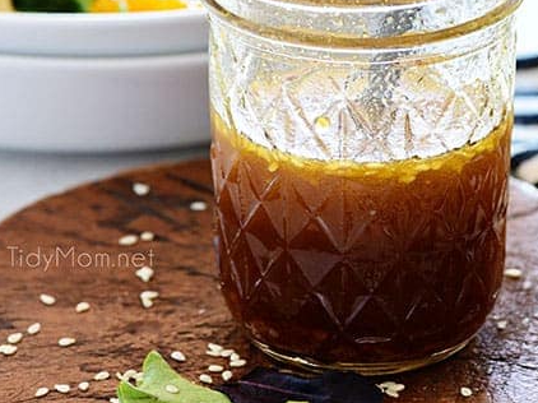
Operator: depth of the spot at pixel (297, 327)
In meters, please. Reply in plain English.
Robot: Maybe 0.567 meters.
Operator: Camera distance of the glass mason jar at (360, 109)? In meters, please. Reply in plain English.
Robot: That's 0.556 meters.
Operator: Depth check: is the spot at pixel (145, 158) in front of the spot at pixel (388, 7) from the camera's point of view? Yes or no?
Robot: No.
Operator: What's the z-distance of the dark vinaigrette dressing at (360, 248) from the camera? In meters, please. Reply in plain English.
Robot: It's roughly 0.557 meters from the lens.
